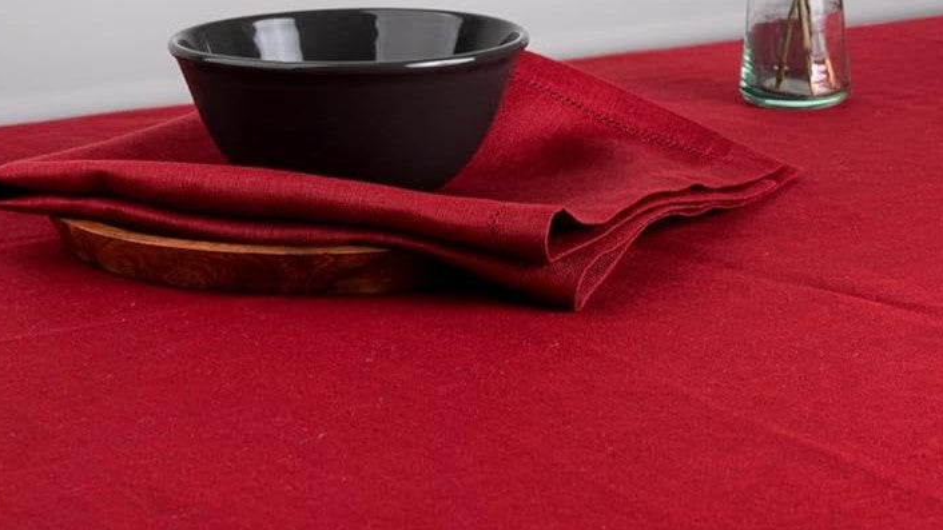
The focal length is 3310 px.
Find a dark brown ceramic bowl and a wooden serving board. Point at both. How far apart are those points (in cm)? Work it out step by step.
Dark brown ceramic bowl: pixel (350, 88), depth: about 129.9 cm
Wooden serving board: pixel (247, 263), depth: about 127.3 cm
Offset across the image: about 7.7 cm
Depth offset = 129.9 - 127.3 = 2.6 cm
Straight-line distance = sqrt(offset across the image^2 + depth offset^2) = sqrt(7.7^2 + 2.6^2) = 8.1 cm
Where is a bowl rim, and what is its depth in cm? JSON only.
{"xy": [366, 70], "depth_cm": 129.7}
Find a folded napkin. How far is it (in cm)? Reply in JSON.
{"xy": [481, 219], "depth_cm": 125.8}
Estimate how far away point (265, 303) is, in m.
1.27
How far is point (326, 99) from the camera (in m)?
1.30
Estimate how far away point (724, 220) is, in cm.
139.8
